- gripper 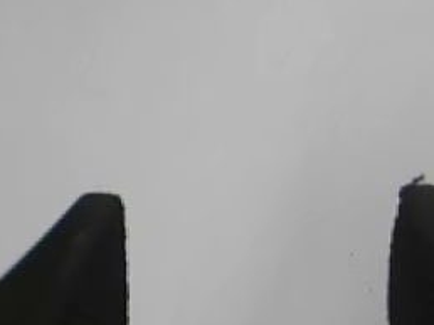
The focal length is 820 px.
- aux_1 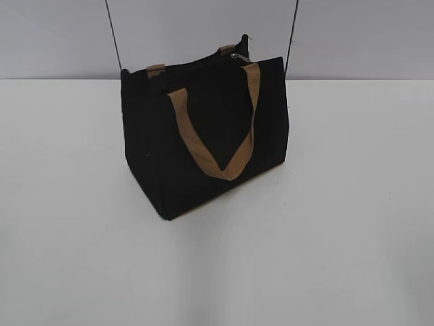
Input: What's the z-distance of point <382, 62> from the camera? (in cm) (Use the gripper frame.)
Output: About 37.8 centimetres.
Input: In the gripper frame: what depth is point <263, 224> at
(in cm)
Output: Estimated at 33.8 centimetres.
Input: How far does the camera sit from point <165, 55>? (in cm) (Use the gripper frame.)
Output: 37.9 centimetres.
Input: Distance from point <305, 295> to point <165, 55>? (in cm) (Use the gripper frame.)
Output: 12.9 centimetres
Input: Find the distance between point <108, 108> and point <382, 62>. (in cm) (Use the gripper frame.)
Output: Somewhere around 12.7 centimetres.
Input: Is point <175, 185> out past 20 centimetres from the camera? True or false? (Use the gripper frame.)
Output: true
